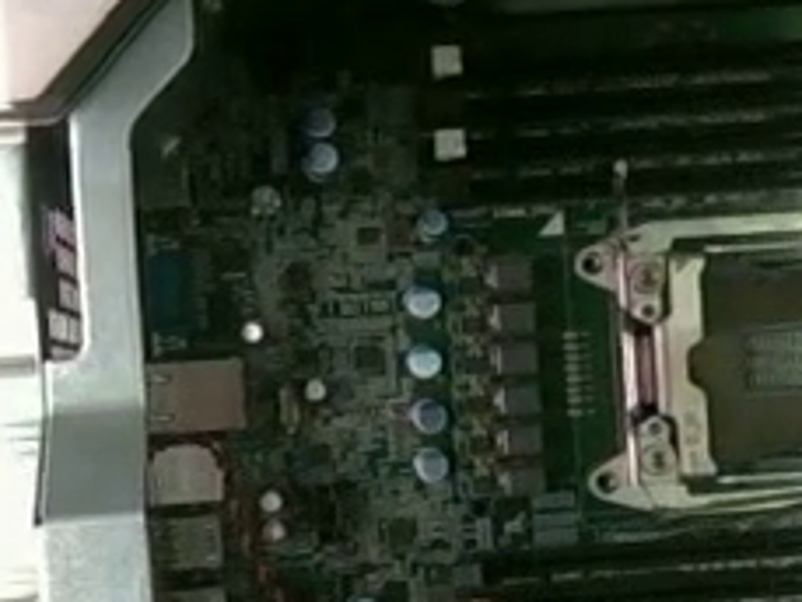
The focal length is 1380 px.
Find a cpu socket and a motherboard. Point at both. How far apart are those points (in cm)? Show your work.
Cpu socket: at (775, 334), depth ≈ 35.0 cm
Motherboard: at (737, 449), depth ≈ 35.1 cm
Difference in the image plane ≈ 3.1 cm
Depth difference = 35.1 - 35.0 = 0.1 cm
Distance = √(difference in the image plane² + depth difference²) = √(3.1² + 0.1²) = 3.1 cm
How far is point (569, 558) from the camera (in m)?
0.350
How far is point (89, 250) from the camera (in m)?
0.217
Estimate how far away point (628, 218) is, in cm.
34.9
